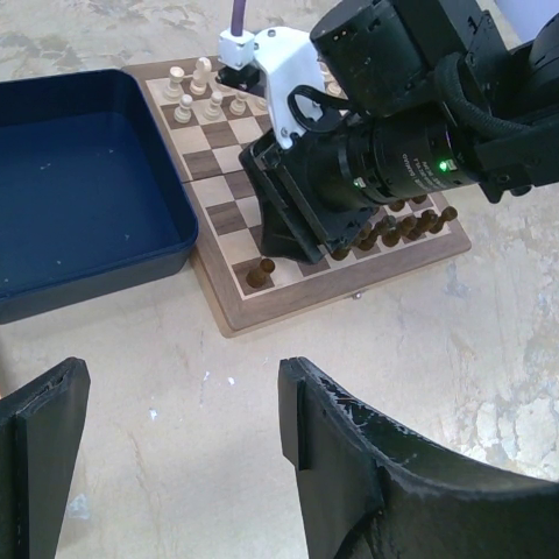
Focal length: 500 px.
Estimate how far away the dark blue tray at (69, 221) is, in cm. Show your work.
Real size ~ 19.5 cm
Edges: (27, 79), (90, 298)
Size in pixels = sqrt((90 - 27)**2 + (298 - 79)**2) = 228 px
Depth = focal length * real size / size in pixels = 500 * 19.5 / 228 = 42.8 cm
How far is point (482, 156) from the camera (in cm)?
24.1
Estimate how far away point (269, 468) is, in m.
0.40
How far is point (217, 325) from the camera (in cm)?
43.8
